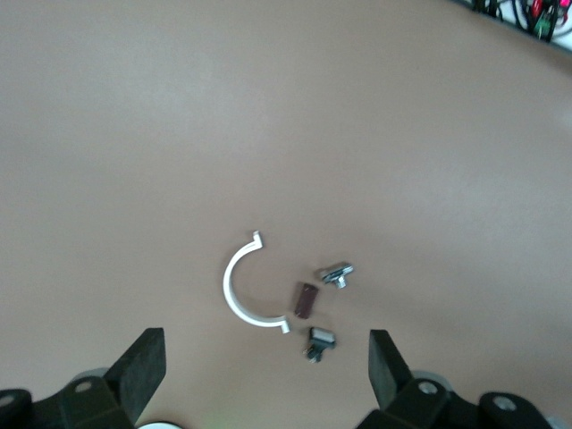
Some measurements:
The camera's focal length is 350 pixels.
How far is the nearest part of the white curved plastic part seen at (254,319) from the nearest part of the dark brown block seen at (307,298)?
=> 0.8 inches.
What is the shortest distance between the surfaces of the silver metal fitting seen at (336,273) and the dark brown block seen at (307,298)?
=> 0.7 inches.
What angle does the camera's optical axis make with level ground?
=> 81°.
